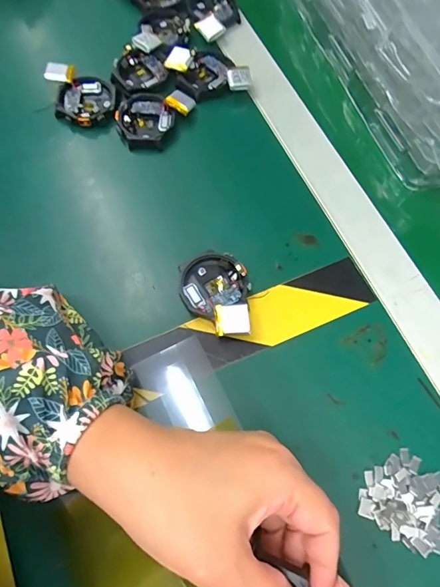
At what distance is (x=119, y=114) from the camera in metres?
0.348

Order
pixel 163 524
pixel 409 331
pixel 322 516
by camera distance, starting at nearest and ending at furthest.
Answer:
pixel 163 524 < pixel 322 516 < pixel 409 331

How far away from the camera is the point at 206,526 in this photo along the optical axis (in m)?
0.165

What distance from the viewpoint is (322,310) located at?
29.0cm

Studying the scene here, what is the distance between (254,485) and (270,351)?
0.378 ft

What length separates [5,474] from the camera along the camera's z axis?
184 millimetres

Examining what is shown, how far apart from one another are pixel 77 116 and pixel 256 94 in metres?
0.161

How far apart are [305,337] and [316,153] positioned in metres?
0.168

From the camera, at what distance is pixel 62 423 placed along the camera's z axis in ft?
0.599

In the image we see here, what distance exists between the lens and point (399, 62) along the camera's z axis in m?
0.316

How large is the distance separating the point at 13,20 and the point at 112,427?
0.518m

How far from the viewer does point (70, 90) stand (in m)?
0.359

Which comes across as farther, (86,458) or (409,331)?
(409,331)

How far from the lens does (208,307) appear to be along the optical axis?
0.921 ft

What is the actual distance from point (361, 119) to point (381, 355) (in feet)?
0.765

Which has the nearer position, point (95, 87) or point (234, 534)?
point (234, 534)

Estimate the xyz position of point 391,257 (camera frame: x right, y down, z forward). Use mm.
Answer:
(132, -27, 307)

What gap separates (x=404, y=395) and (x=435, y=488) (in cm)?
5.8

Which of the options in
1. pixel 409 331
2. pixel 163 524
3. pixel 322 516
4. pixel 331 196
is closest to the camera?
pixel 163 524

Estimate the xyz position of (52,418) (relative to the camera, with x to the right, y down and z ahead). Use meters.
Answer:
(-0.076, 0.057, 0.182)

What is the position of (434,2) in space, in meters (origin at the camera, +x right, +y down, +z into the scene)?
(0.192, -0.260, 0.357)

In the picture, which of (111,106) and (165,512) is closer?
(165,512)

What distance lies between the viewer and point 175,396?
26.9 centimetres
